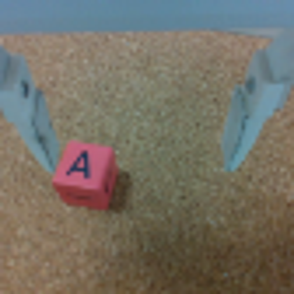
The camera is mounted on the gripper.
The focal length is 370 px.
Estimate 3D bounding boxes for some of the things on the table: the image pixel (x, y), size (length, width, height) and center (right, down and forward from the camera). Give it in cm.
- red letter cube: [85, 173], [3.7, 3.6, 3.5], [-4.3, 2.2, 27.1] cm

